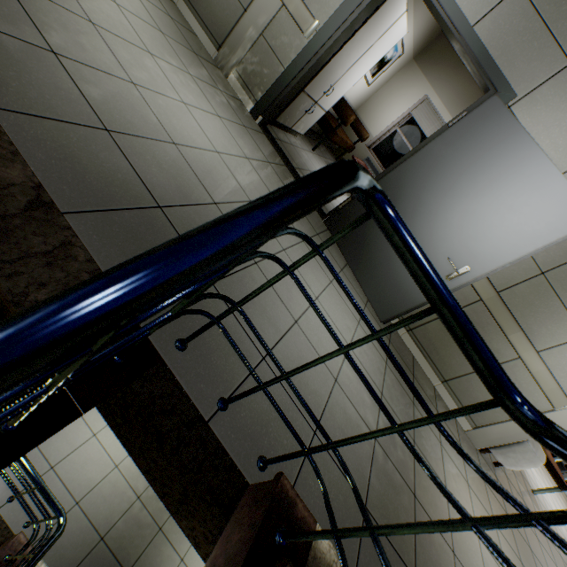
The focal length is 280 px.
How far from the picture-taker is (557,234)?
8.11 ft

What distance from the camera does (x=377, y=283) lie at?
331 centimetres

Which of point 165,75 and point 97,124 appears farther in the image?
point 165,75

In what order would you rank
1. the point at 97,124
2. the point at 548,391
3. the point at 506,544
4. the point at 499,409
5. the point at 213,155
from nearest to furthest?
the point at 97,124, the point at 213,155, the point at 506,544, the point at 548,391, the point at 499,409

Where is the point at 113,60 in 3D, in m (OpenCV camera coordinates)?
(-1.15, -1.51, 1.92)

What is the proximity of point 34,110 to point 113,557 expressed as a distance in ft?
14.7

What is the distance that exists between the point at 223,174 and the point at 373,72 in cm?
587

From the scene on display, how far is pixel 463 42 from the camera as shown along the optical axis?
2.71 m

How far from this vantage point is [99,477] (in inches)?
139

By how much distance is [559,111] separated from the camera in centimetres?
260

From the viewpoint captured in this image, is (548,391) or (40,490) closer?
(40,490)

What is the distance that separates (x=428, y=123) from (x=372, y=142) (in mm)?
1345

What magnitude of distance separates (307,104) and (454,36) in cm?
199

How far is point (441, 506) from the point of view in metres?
2.24

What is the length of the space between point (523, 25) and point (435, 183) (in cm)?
145

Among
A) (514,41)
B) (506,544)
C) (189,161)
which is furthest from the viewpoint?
(506,544)

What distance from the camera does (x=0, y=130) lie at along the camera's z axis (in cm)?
109

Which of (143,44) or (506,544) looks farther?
(506,544)

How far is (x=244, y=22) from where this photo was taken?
11.2 feet

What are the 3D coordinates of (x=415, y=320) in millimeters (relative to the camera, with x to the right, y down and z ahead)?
(368, 103, 792)

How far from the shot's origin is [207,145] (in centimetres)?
234

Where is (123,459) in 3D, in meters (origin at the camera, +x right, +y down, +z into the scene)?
(-2.14, 2.35, 3.79)

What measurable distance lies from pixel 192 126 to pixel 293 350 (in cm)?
195
